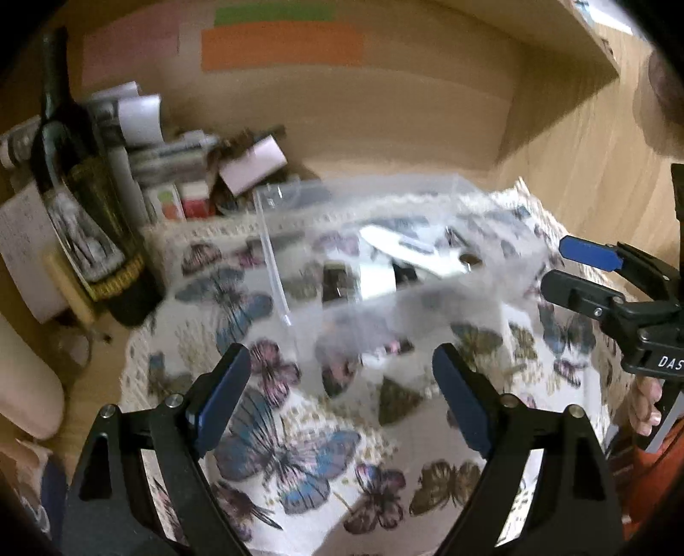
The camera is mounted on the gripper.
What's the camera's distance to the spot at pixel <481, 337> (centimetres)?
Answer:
The camera is 21.4cm from the spot at pixel <481, 337>.
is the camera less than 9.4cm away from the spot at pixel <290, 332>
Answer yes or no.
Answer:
No.
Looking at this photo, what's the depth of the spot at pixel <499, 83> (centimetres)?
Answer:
About 31.5cm from the camera.
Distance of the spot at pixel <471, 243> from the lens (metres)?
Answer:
Somewhere near 0.306m.
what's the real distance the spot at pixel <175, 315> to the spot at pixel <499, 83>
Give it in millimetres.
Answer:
Roughly 596mm.
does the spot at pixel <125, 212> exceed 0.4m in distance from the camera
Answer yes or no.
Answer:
No.
